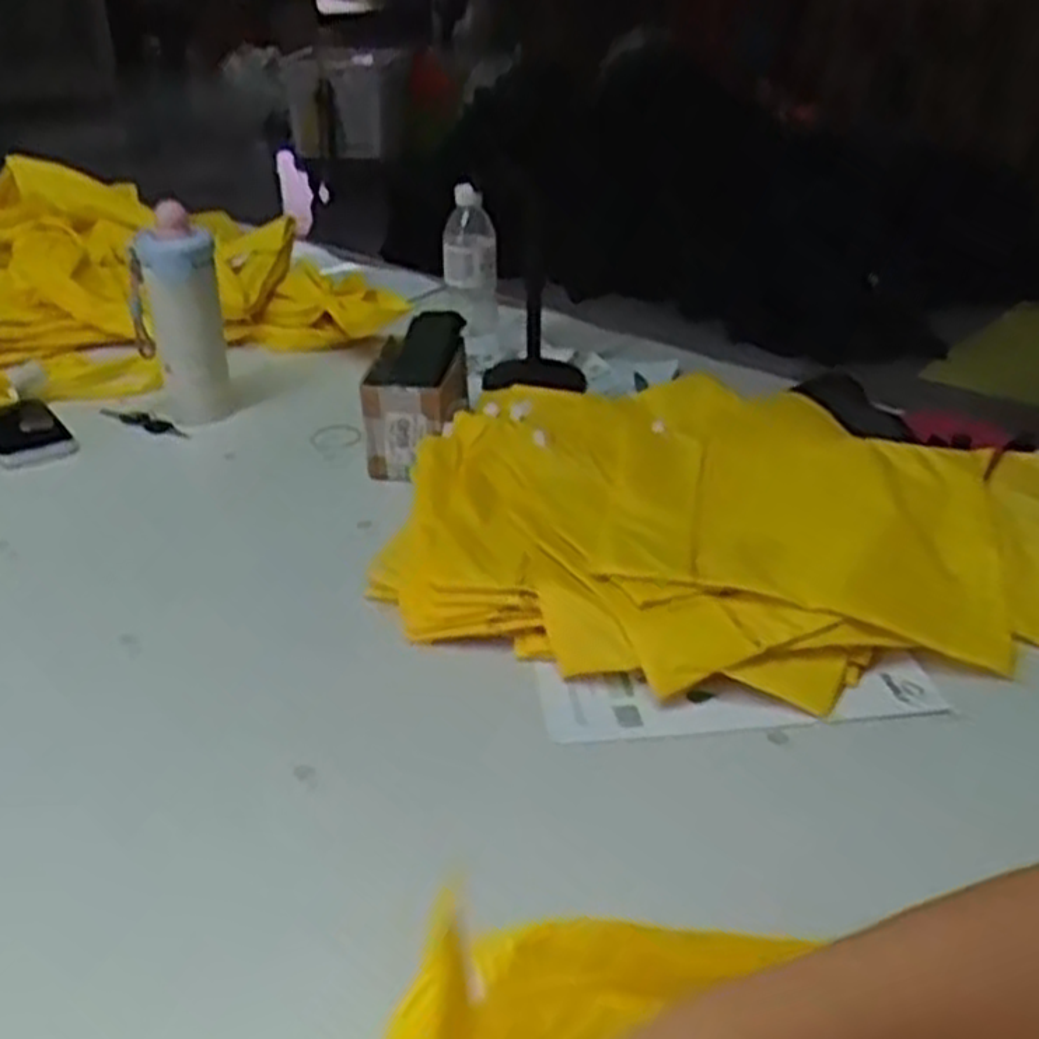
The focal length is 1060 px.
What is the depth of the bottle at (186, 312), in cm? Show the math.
Endpoints: (163, 199), (192, 425)
Real span ≈ 24.9 cm
Span in pixels = √((192 - 163)² + (425 - 199)²) = 228 px
Distance = focal length · real span / span in pixels = 1060 · 24.9 / 228 = 115.8 cm
